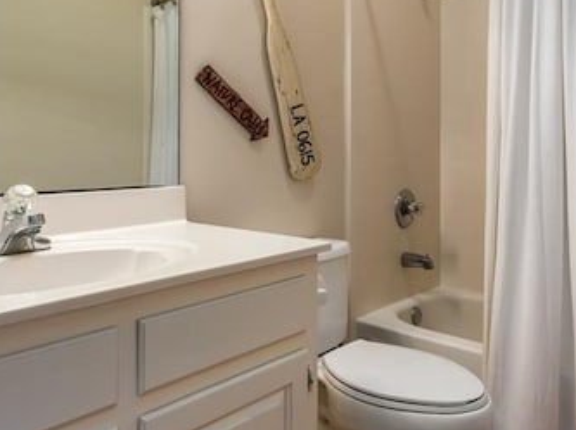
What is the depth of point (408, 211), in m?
2.188
